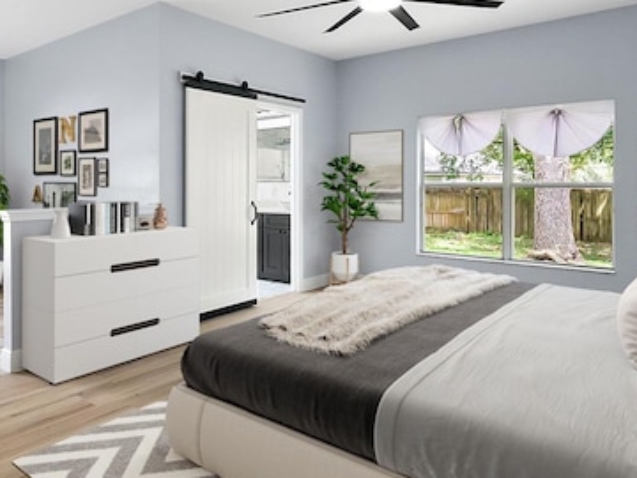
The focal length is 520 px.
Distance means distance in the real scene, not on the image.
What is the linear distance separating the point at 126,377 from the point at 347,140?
12.7 ft

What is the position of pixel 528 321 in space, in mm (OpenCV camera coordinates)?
(917, 352, 2490)

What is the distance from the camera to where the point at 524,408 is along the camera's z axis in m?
1.63

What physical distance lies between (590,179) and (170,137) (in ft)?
12.4

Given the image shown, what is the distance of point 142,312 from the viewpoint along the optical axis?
144 inches

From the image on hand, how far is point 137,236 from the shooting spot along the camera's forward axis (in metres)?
3.56

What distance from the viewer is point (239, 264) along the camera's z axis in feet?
16.7

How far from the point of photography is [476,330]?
236cm

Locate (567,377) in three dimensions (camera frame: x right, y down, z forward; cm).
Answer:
(79, 44, 183)

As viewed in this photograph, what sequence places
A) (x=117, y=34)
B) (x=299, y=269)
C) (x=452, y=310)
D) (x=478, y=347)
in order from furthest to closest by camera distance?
(x=299, y=269) > (x=117, y=34) > (x=452, y=310) > (x=478, y=347)

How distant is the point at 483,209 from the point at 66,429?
432 cm

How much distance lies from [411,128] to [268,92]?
5.33 feet

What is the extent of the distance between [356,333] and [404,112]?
159 inches

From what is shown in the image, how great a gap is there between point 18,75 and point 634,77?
6188mm

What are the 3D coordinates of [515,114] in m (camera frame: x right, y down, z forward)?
(1.88, -1.23, 5.18)

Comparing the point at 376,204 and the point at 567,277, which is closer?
the point at 567,277

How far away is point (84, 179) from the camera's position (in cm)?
485

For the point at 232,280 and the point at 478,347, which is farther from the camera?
the point at 232,280

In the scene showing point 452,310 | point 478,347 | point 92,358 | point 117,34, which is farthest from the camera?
point 117,34

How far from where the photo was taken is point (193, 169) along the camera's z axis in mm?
4470

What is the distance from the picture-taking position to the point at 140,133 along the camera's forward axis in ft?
14.1

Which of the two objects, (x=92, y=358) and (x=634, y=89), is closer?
(x=92, y=358)

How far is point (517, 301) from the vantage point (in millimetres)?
2862
